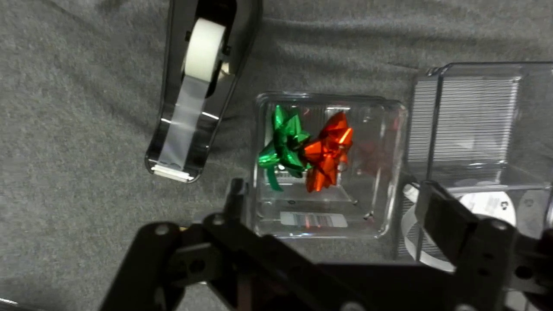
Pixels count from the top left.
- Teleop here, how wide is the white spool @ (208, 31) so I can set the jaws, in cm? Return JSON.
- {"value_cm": 2.2}
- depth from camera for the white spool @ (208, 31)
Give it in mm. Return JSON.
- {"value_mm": 224}
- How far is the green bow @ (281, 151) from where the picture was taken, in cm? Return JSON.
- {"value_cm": 23.0}
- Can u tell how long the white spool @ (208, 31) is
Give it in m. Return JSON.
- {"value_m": 0.041}
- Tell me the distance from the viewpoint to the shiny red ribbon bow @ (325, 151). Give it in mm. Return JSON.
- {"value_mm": 237}
